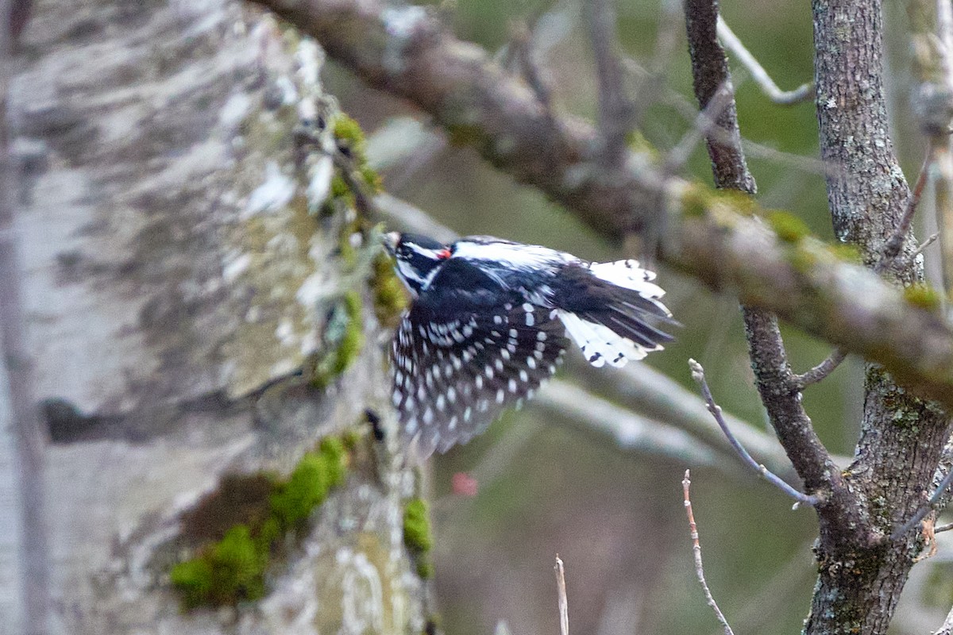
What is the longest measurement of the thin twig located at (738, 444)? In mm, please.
around 86 mm
